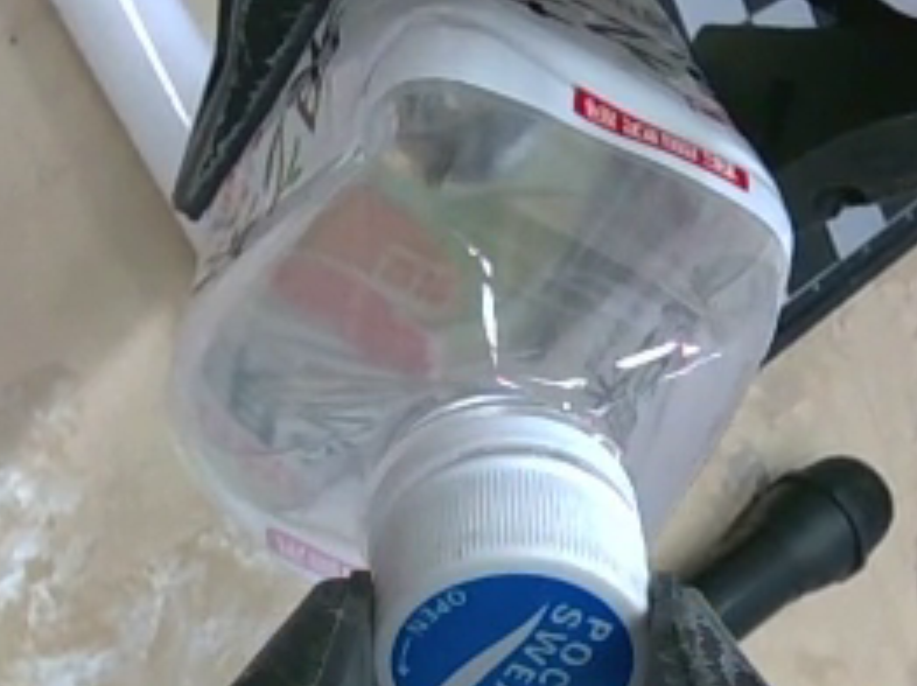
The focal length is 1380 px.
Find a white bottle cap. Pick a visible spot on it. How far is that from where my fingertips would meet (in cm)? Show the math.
Where the fingertips would meet: pixel (511, 618), depth ≈ 14.9 cm
White bottle cap: pixel (502, 526), depth ≈ 13.7 cm
Forward = object depth − fingertip depth = 13.7 − 14.9 = -1.2 cm
Right of the fingertips ≈ -0.1 cm
Down from the fingertips ≈ -1.0 cm
Total distance = √(forward² + right² + down²) = √((-1.2)² + (-0.1)² + (-1.0)²) = 1.6 cm
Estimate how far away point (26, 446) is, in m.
0.390
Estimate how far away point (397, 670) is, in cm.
13.6
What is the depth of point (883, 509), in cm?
55.2
